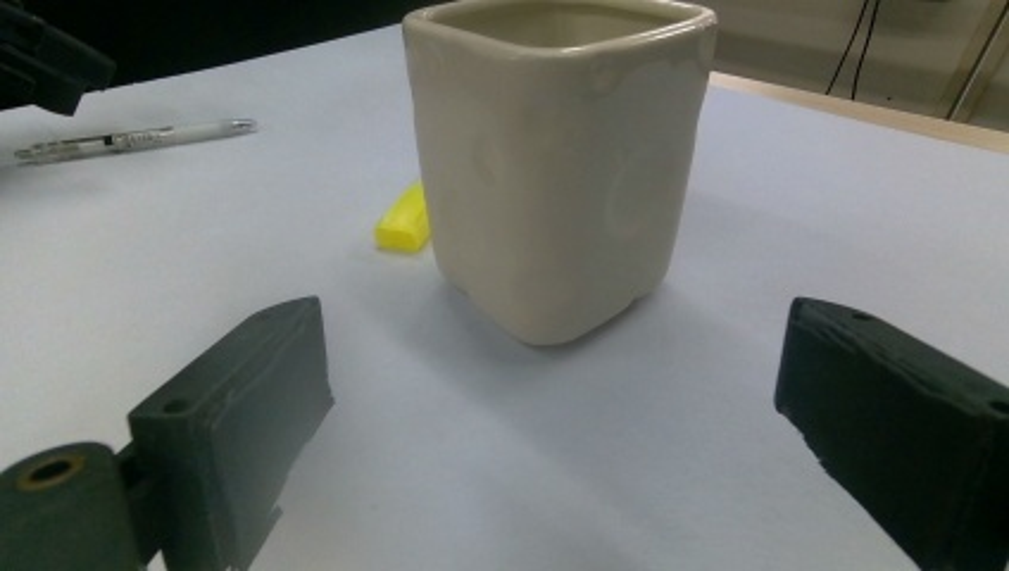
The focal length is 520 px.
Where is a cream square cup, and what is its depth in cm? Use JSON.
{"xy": [553, 167], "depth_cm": 14.2}
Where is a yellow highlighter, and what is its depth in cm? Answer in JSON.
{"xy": [408, 220], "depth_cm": 24.7}
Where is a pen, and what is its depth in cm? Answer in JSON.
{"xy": [129, 141], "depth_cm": 36.0}
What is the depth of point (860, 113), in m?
0.415
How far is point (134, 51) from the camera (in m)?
0.608
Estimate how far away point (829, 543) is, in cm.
13.6
